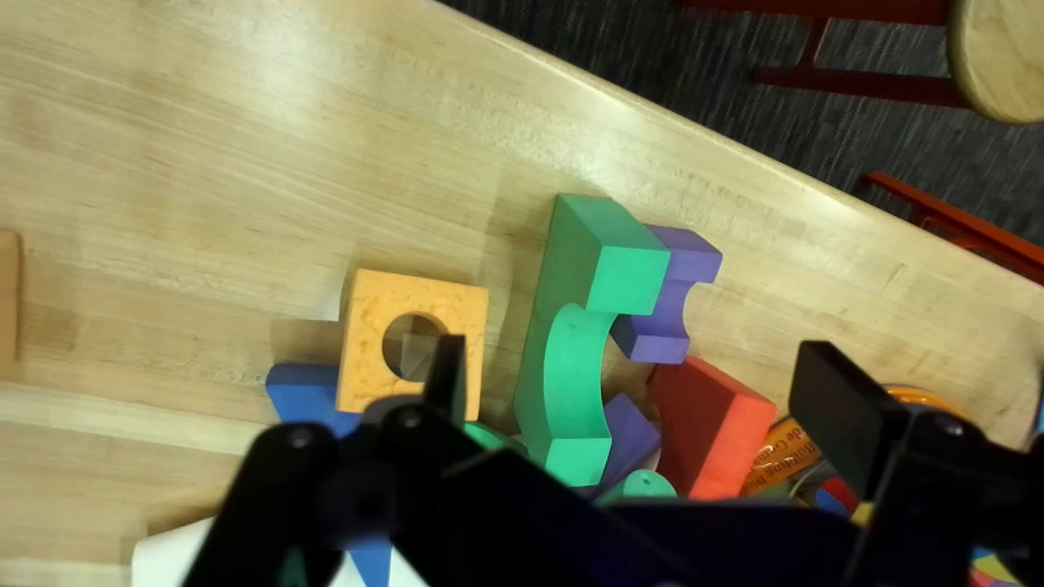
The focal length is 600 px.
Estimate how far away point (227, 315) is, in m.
0.335
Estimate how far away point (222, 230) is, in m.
0.313
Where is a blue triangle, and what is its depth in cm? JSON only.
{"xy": [298, 384], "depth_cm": 32.6}
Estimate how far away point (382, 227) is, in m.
0.333
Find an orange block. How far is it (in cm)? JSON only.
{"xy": [715, 414], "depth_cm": 36.0}
